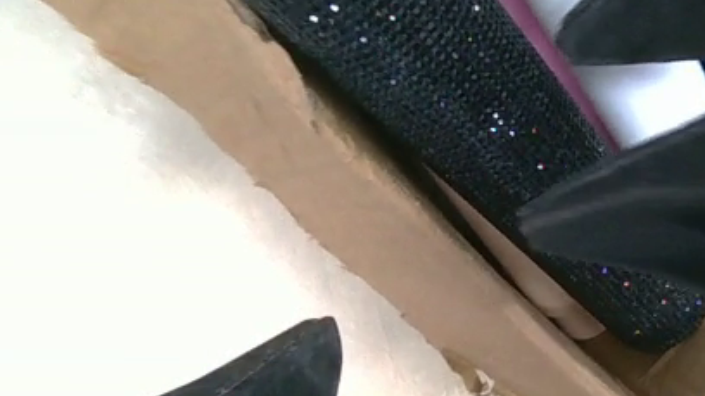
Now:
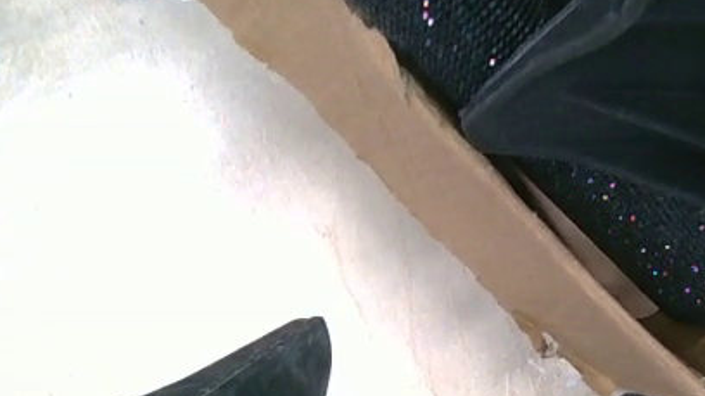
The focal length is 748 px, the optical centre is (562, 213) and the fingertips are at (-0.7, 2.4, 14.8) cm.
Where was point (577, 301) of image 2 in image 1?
[519, 345]
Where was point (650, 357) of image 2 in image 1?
out of view
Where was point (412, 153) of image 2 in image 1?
[322, 184]
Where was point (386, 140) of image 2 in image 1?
[291, 168]
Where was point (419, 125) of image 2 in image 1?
[330, 156]
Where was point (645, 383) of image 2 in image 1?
out of view
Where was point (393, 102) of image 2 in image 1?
[298, 129]
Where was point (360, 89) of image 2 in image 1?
[257, 111]
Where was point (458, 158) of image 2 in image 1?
[380, 194]
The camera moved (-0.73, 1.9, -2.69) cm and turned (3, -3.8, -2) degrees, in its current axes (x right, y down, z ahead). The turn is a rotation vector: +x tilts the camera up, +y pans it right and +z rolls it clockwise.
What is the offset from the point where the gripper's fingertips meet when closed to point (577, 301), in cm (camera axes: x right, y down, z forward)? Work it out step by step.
Match in image 1: (519, 345)
Lens distortion: small
Without the rotation = (519, 345) rotated by (-3, 3.8, 2) degrees = (563, 385)
Shift in y = 385 - 301 = 84 px
Pixels from centre = 385 - 213 = 172 px
Depth = (focal length × move down - pixels from centre × move ahead) / shift = (748 × 1.9 - 172 × (-2.69)) / 84 = (1421.2 - (-462.68)) / 84 = 1883.88 / 84 = 22.4 cm
Right of the camera = (x - centre x) × depth / focal length = (577 - 562) × 22.4 / 748 = 0.4 cm
Down from the camera = (y - centre y) × depth / focal length = (301 - 213) × 22.4 / 748 = 2.6 cm
Offset = (right, down, depth) - fingertips = (0.4, 2.6, 22.4) - (-0.7, 2.4, 14.8) = (1.1, 0.2, 7.6) cm
Between the fingers? no
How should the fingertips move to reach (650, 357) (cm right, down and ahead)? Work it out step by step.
Match in image 1: out of view, so can't triangulate
Estimated depth ≈ 23.6 cm
Right of the camera = (x - centre x) × depth / focal length = (650 - 562) × 23.6 / 748 = 2.8 cm
Down from the camera = (y - centre y) × depth / focal length = (357 - 213) × 23.6 / 748 = 4.5 cm
Offset = (right, down, depth) - fingertips = (2.8, 4.5, 23.6) - (-0.7, 2.4, 14.8) = (3.5, 2.1, 8.8) cm
Between the fingers? no
